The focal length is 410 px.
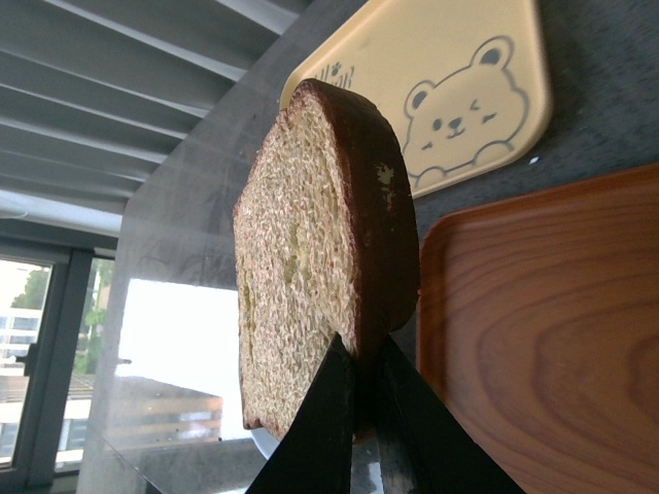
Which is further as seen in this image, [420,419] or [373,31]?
[373,31]

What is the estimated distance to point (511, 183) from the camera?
25.6 cm

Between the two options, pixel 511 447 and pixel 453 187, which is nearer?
pixel 511 447

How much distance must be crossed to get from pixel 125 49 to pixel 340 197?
0.691 metres

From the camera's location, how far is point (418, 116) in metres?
0.331

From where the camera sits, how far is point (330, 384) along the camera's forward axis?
0.078 meters

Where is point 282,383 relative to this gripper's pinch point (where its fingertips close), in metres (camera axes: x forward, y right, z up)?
(0.039, -0.024, -0.022)

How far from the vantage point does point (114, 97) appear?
2.450 feet

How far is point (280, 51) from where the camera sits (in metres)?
0.571

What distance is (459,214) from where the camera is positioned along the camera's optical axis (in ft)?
0.885

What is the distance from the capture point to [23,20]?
57.6cm

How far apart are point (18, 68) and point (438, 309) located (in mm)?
780

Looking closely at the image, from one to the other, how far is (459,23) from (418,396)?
32.7 cm

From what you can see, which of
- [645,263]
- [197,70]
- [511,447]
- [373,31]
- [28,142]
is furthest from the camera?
[28,142]

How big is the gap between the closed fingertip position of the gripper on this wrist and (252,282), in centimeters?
8.7

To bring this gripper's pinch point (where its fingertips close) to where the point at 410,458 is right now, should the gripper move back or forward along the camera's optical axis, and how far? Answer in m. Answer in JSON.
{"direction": "back", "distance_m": 0.034}

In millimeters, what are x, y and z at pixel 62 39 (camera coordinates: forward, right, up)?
(607, -400, 318)

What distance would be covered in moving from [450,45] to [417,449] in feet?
1.082

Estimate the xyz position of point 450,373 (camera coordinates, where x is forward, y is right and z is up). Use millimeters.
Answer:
(263, 78, -78)

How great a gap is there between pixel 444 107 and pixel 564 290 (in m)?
0.166

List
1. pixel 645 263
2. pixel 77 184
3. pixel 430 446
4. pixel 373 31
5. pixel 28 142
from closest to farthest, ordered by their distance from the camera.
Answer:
pixel 430 446 → pixel 645 263 → pixel 373 31 → pixel 28 142 → pixel 77 184

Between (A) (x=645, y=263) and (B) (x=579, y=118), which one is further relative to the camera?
(B) (x=579, y=118)

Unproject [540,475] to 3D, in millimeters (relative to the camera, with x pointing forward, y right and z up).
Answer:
(211, 109, -117)

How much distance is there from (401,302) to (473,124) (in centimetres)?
23.3

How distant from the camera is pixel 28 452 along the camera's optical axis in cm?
125.6

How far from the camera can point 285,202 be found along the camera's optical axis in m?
0.138

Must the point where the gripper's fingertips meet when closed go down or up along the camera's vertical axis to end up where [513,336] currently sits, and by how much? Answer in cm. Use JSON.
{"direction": "down", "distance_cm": 2.6}
